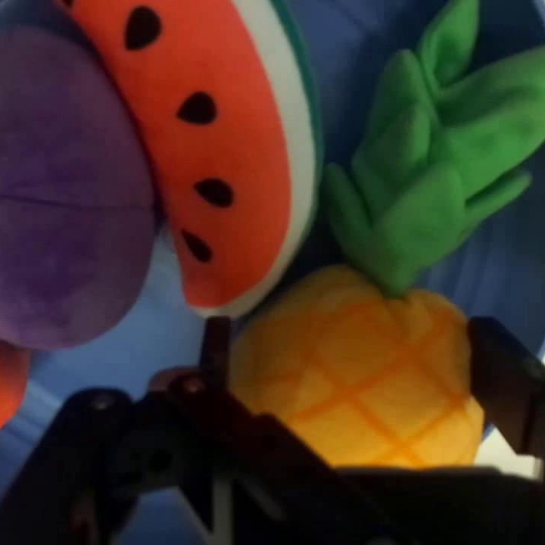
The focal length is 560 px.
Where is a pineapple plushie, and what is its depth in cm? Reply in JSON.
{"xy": [350, 356], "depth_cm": 14.6}
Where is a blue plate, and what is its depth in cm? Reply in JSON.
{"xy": [506, 277], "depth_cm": 19.2}
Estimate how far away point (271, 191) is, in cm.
14.6
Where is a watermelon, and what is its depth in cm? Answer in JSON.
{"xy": [203, 57], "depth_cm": 13.0}
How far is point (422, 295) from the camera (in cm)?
16.0
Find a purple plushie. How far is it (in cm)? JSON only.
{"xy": [28, 195], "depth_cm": 13.2}
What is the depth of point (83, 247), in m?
0.139
